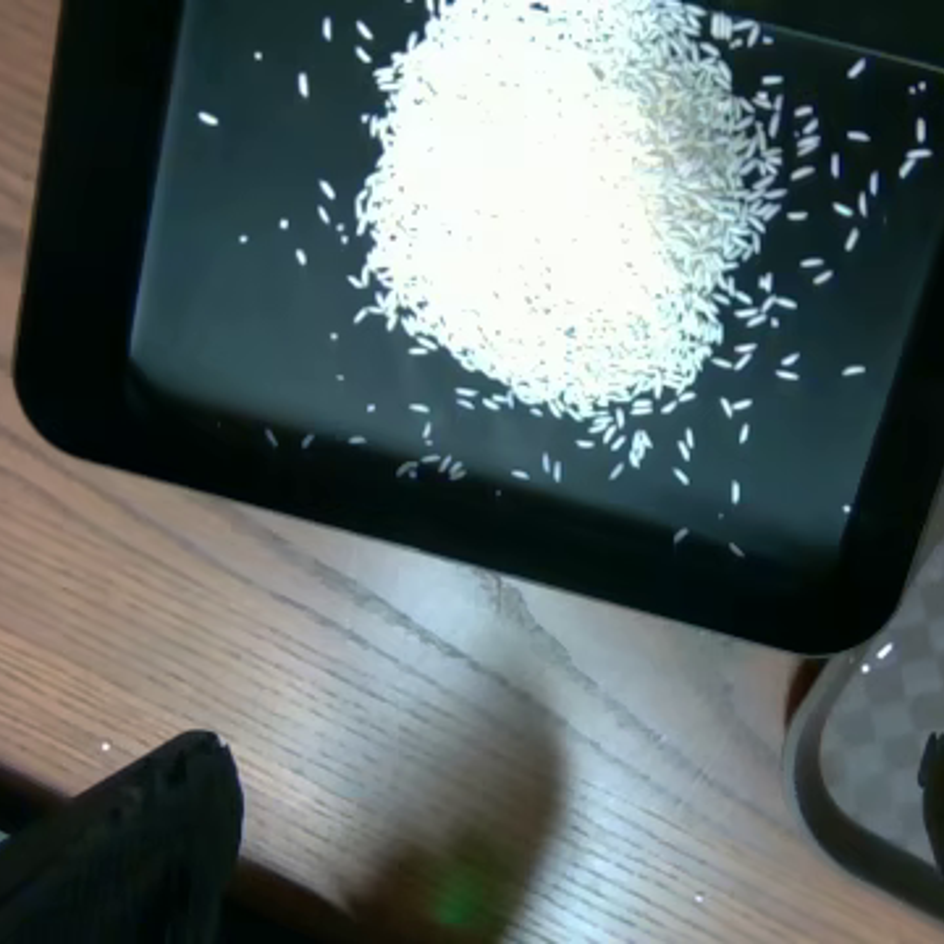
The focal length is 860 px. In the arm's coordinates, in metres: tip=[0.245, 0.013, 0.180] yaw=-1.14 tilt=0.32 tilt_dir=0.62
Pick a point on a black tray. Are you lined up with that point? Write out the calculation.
Black tray: at (184, 368)
Going straight down, the gripper lands at: (605, 493)
Error right in the image ≈ -0.144 m
Error up in the image ≈ 0.040 m
Image right, in the arm's axes = (cos(yaw), sin(yaw)) = (cos(-1.14), sin(-1.14)) = (0.418, -0.909)
Image up, in the arm's axes = (-sin(yaw), cos(yaw)) = (0.909, 0.418)
Move = error right * image right + error up * image up = -0.144 * (0.418, -0.909) + 0.040 * (0.909, 0.418) = (-0.024, 0.148) m
Target = tip + move = (0.245, 0.013) + (-0.024, 0.148) = (0.221, 0.161) m
Distance to move = sqrt((-0.024)^2 + 0.148^2) = 0.150 m
Lined up (within 0.02 m)? 0.150 >= 0.02, so no
